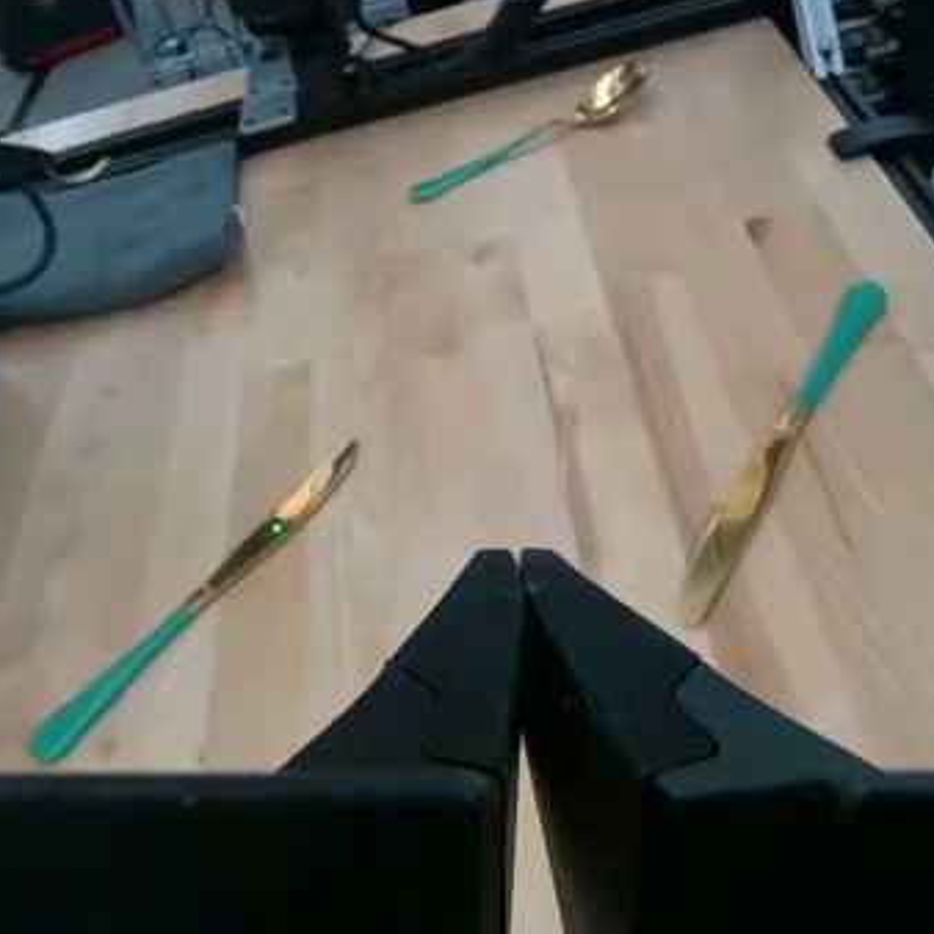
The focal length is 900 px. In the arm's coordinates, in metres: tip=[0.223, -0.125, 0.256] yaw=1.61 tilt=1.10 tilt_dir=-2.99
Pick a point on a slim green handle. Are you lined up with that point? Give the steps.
Slim green handle: at (73, 717)
Where the gripper would land if it went straight down: below the picture
Gap right in the picture ≈ -0.253 m
Gap up in the picture ≈ 0.137 m
Picture right, in the arm's axes = (cos(yaw), sin(yaw)) = (cos(1.61), sin(1.61)) = (-0.039, 0.999)
Picture up, in the arm's axes = (-sin(yaw), cos(yaw)) = (-0.999, -0.039)
Move = gap right * picture right + gap up * picture up = -0.253 * (-0.039, 0.999) + 0.137 * (-0.999, -0.039) = (-0.127, -0.258) m
New position = tip + move = (0.223, -0.125) + (-0.127, -0.258) = (0.096, -0.383) m
Distance to move = sqrt((-0.127)^2 + (-0.258)^2) = 0.288 m
Lined up (within 0.02 m)? 0.288 >= 0.02, so no
